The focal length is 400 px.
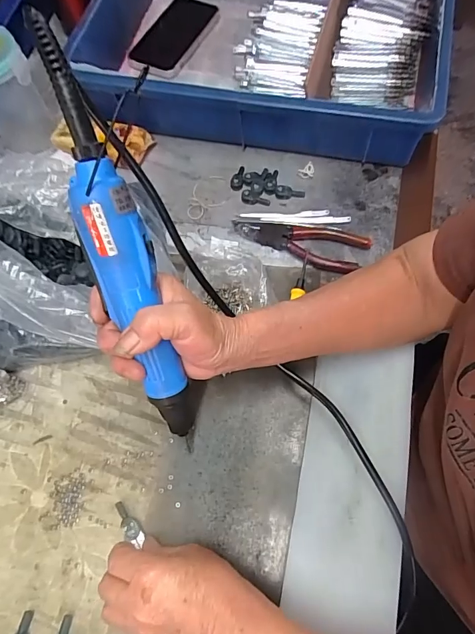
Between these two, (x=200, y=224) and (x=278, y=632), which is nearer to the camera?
(x=278, y=632)

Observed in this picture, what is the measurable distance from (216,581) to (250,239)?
339 mm

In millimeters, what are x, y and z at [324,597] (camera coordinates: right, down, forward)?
(71, 226, 285)

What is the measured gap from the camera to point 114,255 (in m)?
0.259

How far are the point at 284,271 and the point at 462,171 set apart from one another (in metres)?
1.041

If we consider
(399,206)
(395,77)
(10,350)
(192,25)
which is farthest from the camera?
(192,25)

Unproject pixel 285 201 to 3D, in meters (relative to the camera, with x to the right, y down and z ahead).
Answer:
(0.060, -0.129, 0.480)

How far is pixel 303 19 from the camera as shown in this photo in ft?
1.829

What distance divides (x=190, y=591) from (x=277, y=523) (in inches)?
3.83

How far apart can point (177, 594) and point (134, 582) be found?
0.105ft

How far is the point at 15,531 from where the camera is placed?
346mm

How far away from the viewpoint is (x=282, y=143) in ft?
1.640

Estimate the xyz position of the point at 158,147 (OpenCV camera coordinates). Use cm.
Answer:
(-9.2, -20.3, 53.3)

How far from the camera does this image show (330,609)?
0.280 meters

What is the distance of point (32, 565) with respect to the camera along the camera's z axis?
1.092 ft

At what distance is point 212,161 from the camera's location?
0.521m

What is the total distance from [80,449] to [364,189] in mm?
415

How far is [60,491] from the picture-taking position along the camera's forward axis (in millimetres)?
358

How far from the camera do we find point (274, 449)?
0.356 meters

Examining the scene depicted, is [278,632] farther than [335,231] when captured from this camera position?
No

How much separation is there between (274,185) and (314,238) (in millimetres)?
82

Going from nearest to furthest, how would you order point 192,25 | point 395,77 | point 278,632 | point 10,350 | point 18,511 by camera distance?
1. point 278,632
2. point 18,511
3. point 10,350
4. point 395,77
5. point 192,25

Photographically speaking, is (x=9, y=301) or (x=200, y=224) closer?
(x=9, y=301)
